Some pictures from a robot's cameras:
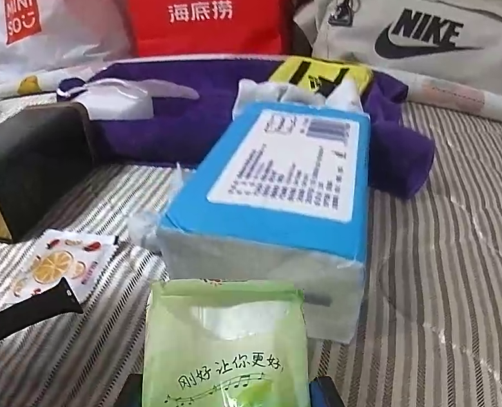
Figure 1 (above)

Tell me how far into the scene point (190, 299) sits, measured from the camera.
about 120 mm
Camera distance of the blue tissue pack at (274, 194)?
about 178 mm
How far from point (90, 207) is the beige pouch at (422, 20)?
about 445 mm
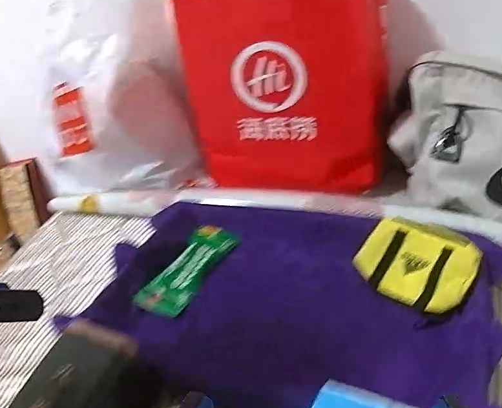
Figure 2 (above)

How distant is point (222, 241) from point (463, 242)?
about 246 mm
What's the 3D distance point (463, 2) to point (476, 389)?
about 447 mm
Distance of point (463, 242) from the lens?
about 310 mm
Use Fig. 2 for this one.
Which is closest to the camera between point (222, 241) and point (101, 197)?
point (222, 241)
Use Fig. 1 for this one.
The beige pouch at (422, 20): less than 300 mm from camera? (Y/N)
N
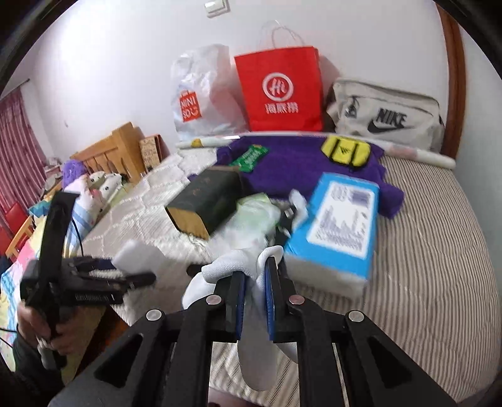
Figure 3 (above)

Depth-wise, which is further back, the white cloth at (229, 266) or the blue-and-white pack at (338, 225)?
the blue-and-white pack
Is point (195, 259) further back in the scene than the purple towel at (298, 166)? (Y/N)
N
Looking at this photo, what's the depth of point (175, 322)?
about 65 mm
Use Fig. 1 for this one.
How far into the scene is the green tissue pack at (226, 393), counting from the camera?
about 97 mm
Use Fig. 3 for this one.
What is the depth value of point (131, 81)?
about 651 mm
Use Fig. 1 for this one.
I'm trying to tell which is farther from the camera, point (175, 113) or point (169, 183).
point (175, 113)
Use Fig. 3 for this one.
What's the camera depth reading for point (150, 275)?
about 195 mm
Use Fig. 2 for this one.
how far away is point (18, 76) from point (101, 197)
about 462 mm
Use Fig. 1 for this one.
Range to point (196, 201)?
about 176 mm
